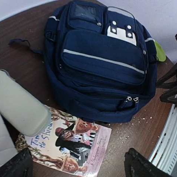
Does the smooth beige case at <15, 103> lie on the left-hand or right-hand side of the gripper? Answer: That's left.
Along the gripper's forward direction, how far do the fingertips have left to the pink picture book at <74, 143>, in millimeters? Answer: 127 millimeters more.
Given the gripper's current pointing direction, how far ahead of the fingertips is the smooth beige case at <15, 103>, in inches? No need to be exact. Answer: Something like 5 inches.
